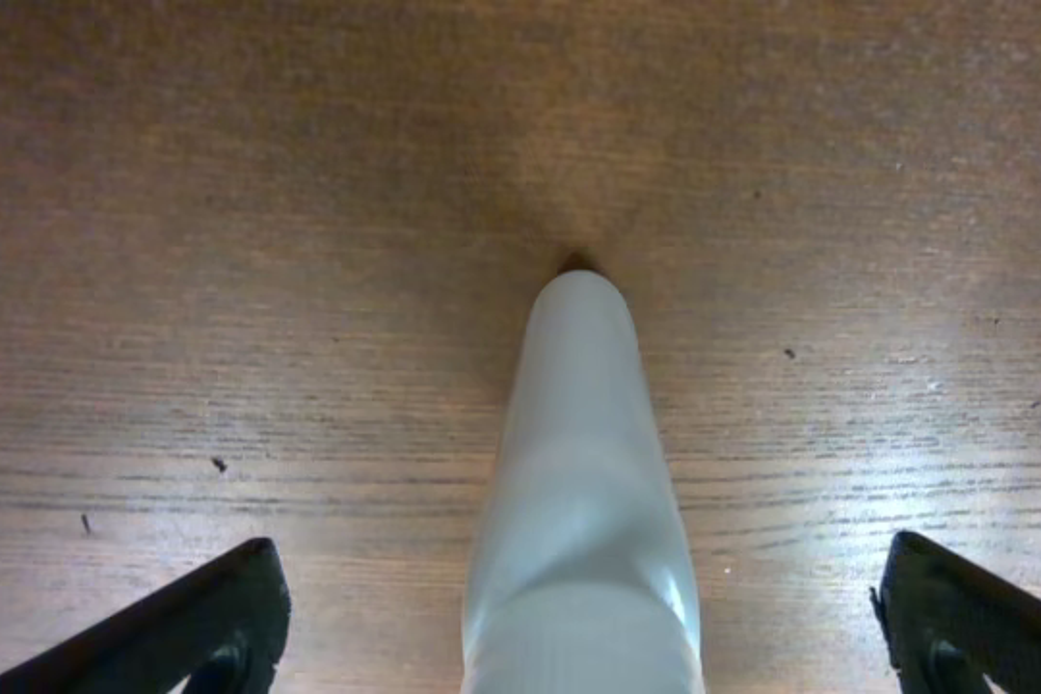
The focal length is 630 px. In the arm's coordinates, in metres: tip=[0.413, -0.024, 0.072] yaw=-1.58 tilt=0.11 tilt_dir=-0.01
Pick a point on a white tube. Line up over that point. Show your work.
White tube: pixel (581, 604)
Spot straight below the gripper: (587, 369)
Gap right in the picture ≈ 0.000 m
Gap up in the picture ≈ 0.012 m, ignoring height (the point only appears below the landing spot because of the viewpoint)
Picture right, in the arm's axes = (cos(yaw), sin(yaw)) = (cos(-1.58), sin(-1.58)) = (-0.009, -1.000)
Picture up, in the arm's axes = (-sin(yaw), cos(yaw)) = (1.000, -0.009)
Move = gap right · picture right + gap up · picture up = 0.000 · (-0.009, -1.000) + 0.012 · (1.000, -0.009) = (0.012, 0.000) m
Target = tip + move = (0.413, -0.024) + (0.012, 0.000) = (0.425, -0.024) m
Length of the move = √(0.012² + 0.000²) = 0.012 m
Already lined up (within 0.02 m)? 0.012 < 0.02, so yes
